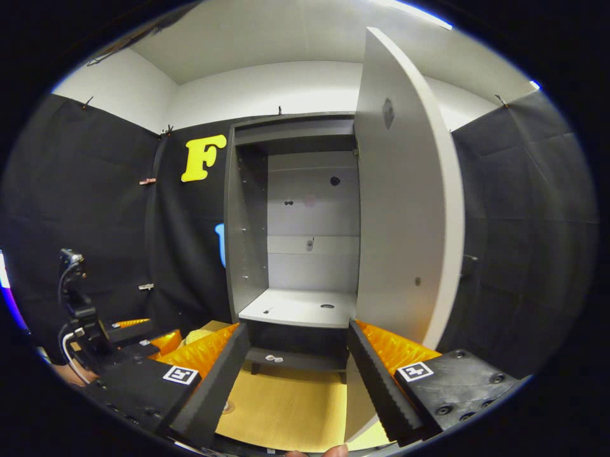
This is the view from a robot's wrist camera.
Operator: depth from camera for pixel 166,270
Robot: 0.892 meters.
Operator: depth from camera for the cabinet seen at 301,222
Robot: 0.730 meters.
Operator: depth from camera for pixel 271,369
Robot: 0.617 meters.
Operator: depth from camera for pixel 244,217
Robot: 0.550 meters.
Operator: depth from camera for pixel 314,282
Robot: 0.730 meters.
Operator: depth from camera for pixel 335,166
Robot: 0.707 meters.
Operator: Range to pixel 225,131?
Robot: 0.854 meters.
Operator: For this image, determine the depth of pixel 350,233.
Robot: 0.718 meters.
